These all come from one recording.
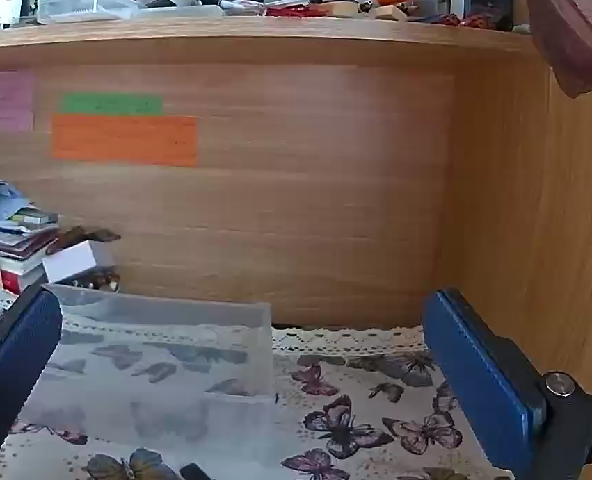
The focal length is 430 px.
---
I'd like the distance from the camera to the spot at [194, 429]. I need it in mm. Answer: Roughly 314 mm.
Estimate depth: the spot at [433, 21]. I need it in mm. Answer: Depth: 289 mm.
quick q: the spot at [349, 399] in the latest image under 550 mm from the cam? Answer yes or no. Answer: Yes.
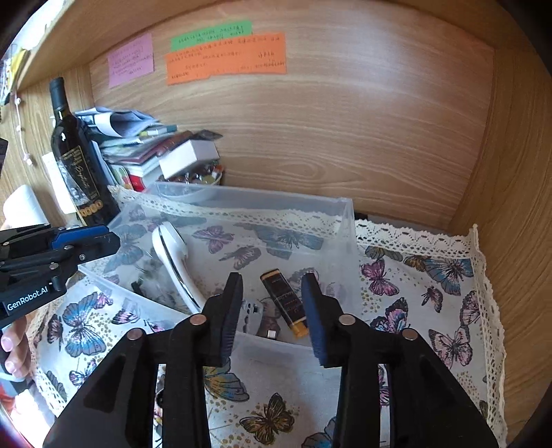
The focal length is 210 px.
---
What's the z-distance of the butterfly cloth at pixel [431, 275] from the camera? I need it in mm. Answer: It's about 214 mm away.
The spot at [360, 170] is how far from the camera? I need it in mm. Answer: Depth: 298 mm.
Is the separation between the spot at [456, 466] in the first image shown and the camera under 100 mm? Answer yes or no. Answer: No.
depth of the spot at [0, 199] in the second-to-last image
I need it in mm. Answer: The camera is 477 mm from the spot at [0, 199] in the second-to-last image.
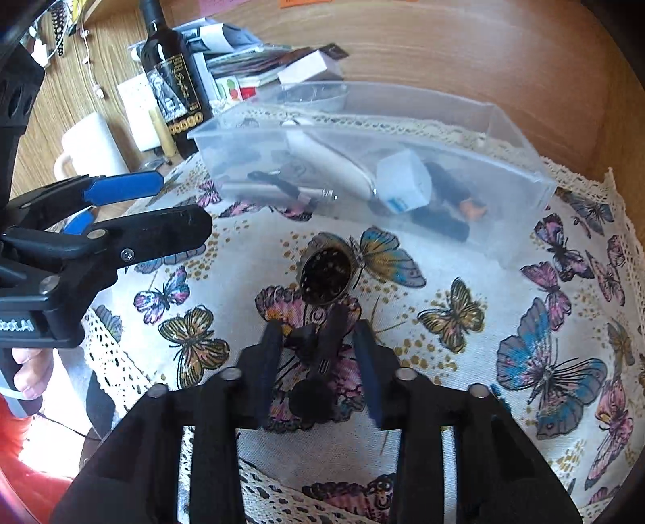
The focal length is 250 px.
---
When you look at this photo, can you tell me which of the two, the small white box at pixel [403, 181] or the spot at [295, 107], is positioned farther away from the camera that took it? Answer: The spot at [295, 107].
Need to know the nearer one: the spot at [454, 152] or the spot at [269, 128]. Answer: The spot at [454, 152], it seems.
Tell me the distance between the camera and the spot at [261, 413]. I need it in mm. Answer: The depth is 65 mm.
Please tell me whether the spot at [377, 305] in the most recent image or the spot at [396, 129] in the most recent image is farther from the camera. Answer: The spot at [396, 129] in the most recent image is more distant.
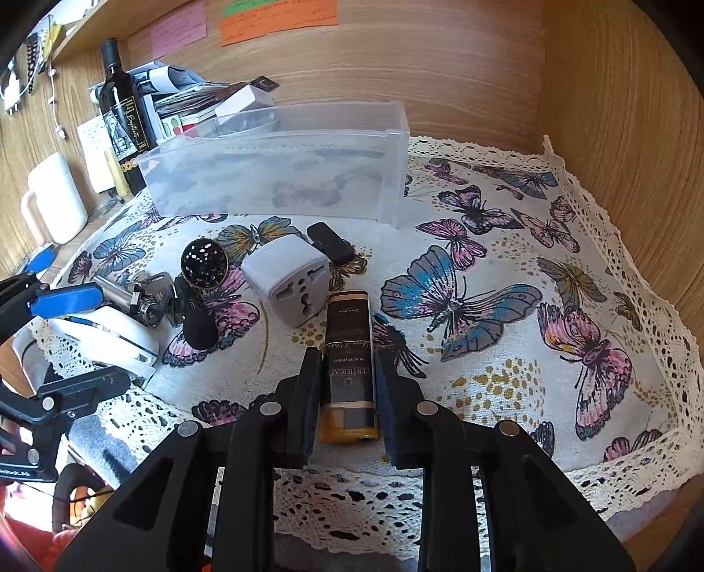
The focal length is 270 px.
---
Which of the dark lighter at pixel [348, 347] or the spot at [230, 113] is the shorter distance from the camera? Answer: That's the dark lighter at pixel [348, 347].
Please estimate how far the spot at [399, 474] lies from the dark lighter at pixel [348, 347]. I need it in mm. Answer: About 60 mm.
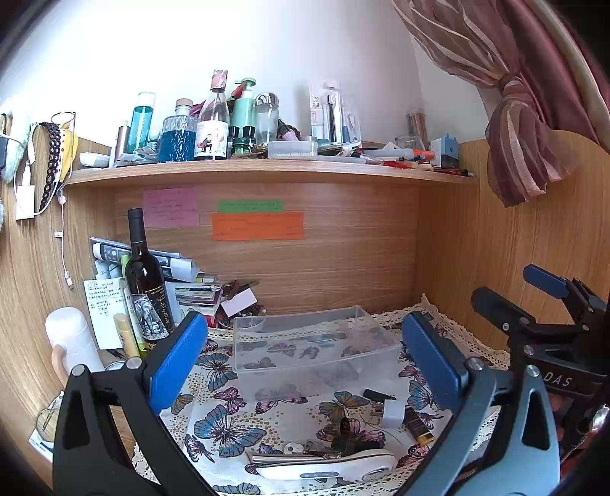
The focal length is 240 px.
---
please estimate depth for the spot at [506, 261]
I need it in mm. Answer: Roughly 310 mm from the viewpoint.
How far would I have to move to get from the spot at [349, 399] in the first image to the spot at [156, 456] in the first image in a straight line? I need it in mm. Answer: It comes to 196 mm.
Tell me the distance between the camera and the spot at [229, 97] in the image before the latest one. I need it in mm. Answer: I'd say 309 mm.
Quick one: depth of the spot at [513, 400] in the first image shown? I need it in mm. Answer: I'd say 69 mm.
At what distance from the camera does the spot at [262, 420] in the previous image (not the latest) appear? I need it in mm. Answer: Roughly 72 mm from the viewpoint.
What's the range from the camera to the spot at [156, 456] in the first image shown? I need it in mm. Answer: It's roughly 314 mm from the lens.
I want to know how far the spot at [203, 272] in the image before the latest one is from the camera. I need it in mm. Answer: It's 159 mm away.
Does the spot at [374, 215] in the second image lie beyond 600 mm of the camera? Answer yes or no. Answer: No.
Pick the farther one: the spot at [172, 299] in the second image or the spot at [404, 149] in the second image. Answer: The spot at [404, 149] in the second image, I'd say.
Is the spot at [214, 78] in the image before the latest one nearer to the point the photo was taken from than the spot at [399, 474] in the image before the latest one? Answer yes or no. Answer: No.
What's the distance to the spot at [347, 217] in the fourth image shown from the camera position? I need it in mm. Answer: The depth is 210 mm.
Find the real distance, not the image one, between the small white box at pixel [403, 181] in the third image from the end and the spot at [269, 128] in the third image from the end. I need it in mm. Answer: Just about 89 mm.
